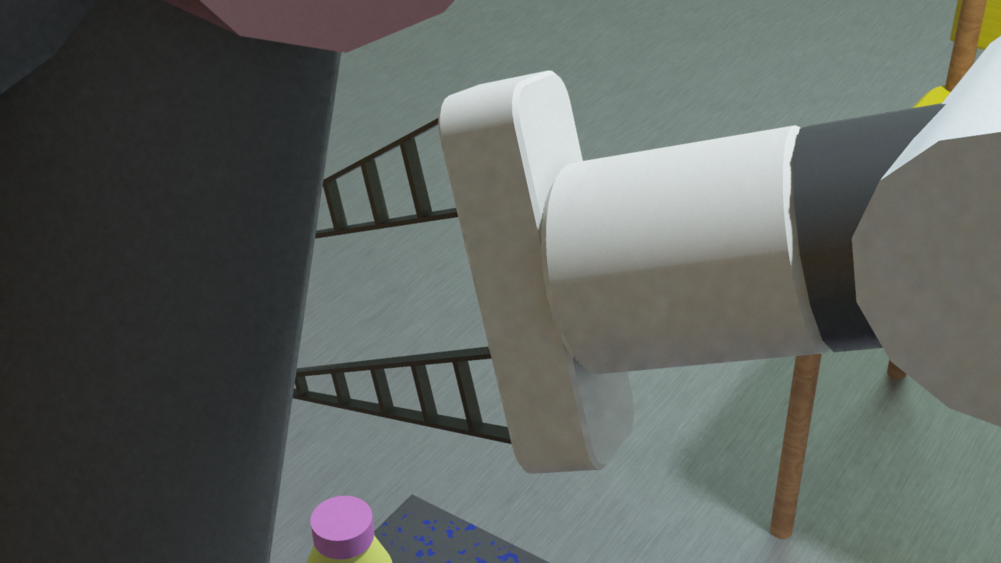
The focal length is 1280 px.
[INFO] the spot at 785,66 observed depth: 2.685 metres
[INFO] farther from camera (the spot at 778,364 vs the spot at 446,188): The spot at 446,188
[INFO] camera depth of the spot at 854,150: 0.360 metres
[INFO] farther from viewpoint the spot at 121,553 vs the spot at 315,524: The spot at 315,524
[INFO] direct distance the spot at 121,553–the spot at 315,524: 0.395 metres
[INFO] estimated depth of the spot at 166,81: 0.196 metres
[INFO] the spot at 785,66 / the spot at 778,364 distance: 1.003 metres
